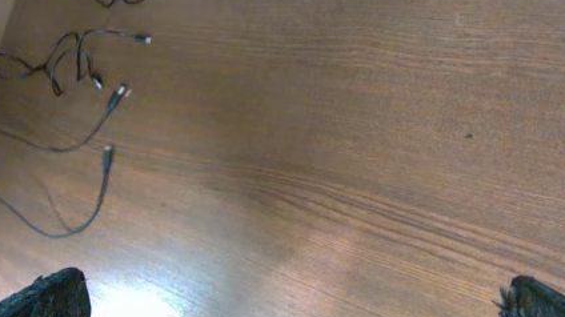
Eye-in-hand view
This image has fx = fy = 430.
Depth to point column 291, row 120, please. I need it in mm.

489 millimeters

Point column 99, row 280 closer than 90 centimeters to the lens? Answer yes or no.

Yes

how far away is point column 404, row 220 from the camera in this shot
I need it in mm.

402 millimeters

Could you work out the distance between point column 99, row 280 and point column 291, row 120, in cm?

35.2 centimeters

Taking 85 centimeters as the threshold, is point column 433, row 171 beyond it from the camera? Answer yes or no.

No

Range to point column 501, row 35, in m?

0.385 meters

